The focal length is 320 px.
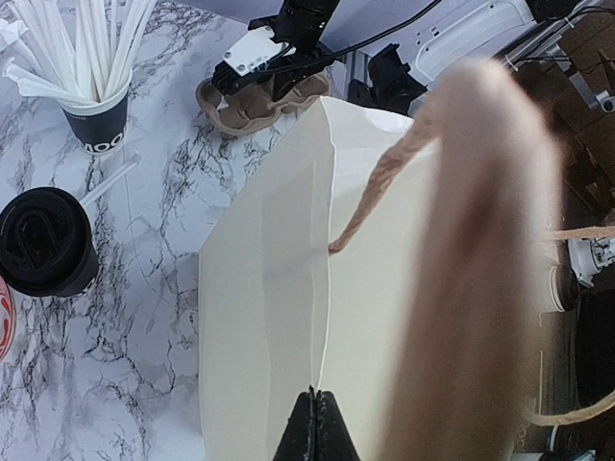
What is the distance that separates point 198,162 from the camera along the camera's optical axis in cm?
38.6

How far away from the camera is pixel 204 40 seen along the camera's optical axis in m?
0.457

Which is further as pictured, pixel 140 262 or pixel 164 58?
pixel 164 58

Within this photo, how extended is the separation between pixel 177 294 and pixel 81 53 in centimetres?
28.0

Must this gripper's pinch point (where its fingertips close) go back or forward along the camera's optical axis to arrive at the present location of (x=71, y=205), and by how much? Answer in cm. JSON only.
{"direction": "forward", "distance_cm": 11.1}

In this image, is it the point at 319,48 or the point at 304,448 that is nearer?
the point at 304,448

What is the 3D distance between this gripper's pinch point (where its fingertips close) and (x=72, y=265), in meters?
0.211

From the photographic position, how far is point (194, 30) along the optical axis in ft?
1.498

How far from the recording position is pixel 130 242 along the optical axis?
32.2 cm

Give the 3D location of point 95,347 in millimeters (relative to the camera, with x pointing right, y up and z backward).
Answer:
(-226, -114, -271)

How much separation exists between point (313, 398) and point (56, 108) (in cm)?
47.3

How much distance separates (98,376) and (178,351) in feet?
0.308

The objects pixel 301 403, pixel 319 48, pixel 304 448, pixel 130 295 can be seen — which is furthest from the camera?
pixel 319 48

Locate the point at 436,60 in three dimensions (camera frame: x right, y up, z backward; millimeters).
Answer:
(168, 241, -377)

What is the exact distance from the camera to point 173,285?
32.9 cm

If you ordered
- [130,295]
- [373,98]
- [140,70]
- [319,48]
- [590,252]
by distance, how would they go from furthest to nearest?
1. [590,252]
2. [373,98]
3. [140,70]
4. [319,48]
5. [130,295]

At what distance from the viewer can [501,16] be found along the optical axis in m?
0.295

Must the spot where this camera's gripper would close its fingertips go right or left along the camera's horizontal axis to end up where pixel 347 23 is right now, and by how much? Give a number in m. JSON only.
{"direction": "right", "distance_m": 0.068}

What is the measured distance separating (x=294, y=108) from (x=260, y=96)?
2.55 inches

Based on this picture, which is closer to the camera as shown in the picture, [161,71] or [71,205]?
[71,205]

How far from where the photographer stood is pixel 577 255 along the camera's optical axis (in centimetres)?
73.3

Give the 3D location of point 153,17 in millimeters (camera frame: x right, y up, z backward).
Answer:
(-280, 383, -430)

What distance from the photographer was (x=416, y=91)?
0.425 meters

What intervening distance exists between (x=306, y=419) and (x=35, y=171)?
418 mm

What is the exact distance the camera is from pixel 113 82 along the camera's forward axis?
0.259m

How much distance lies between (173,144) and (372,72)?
308 millimetres

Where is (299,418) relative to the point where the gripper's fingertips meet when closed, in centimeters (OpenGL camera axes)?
(-0.5, 0.6, 1.7)
